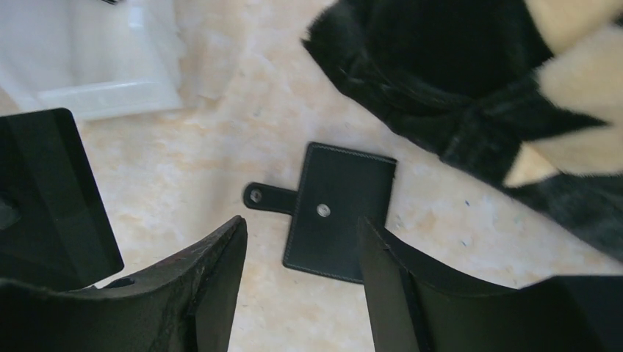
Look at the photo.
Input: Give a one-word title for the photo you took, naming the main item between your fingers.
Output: Wallet
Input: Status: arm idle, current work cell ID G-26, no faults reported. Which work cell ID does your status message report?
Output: Work cell G-26
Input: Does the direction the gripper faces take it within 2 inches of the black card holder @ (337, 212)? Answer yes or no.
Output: no
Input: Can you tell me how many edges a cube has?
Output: A cube has twelve edges.
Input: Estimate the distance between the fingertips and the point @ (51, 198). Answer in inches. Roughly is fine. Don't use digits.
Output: four inches
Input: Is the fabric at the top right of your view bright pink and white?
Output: No, the fabric at the top right is dark, nearly black, with tan patches.
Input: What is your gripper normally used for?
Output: It is used to grasp, hold and move objects.
